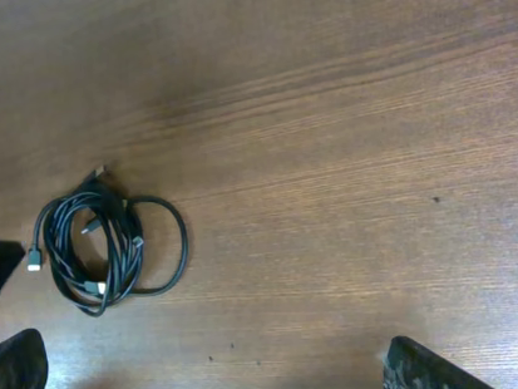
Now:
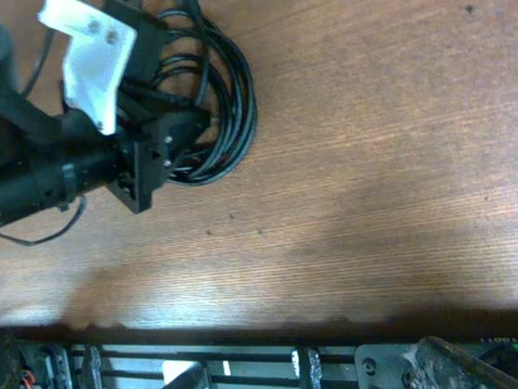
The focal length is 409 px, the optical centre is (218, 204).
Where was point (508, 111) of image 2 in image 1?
[469, 284]
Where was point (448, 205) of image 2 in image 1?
hidden
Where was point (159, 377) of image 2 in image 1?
out of view
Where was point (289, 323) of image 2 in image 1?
out of view
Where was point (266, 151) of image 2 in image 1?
[266, 291]
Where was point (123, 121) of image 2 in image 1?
moved
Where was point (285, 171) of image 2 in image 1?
[283, 311]
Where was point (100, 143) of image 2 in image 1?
moved
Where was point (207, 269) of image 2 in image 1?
out of view
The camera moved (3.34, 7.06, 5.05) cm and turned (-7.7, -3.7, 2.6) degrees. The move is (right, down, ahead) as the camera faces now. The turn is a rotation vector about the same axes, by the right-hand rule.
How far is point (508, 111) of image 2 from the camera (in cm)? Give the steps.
Same point in image 1: (469, 284)
Lens distortion: small
Without the rotation = (469, 284) rotated by (7.7, 3.7, -2.6) degrees = (505, 218)
Shift in y = 218 − 111 = 107 px
Pixels from centre = 218 − 204 = 14 px
Depth = (focal length × move down − pixels from centre × move ahead) ÷ shift = (409 × 7.06 − 14 × 5.05) ÷ 107 = (2887.54 − 70.7) ÷ 107 = 2816.84 ÷ 107 = 26.3 cm
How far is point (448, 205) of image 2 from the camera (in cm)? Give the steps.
Same point in image 1: hidden, so can't triangulate
Depth ≈ 27.6 cm
